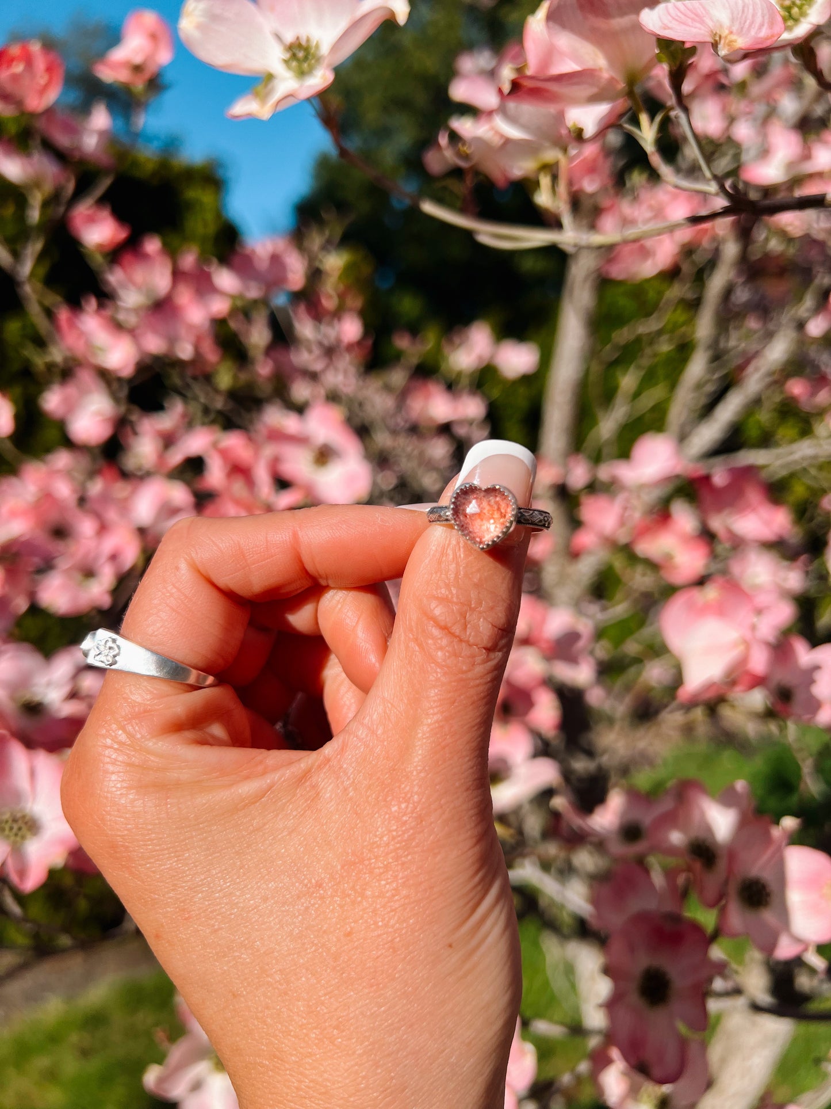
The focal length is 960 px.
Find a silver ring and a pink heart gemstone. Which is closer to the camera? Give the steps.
Silver ring: at (137, 660), depth ≈ 15.0 cm
Pink heart gemstone: at (483, 514), depth ≈ 12.9 cm
Comparison: 12.9 < 15.0
Closer: pink heart gemstone
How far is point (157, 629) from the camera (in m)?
0.156
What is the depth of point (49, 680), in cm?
21.8
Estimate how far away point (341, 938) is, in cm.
12.8
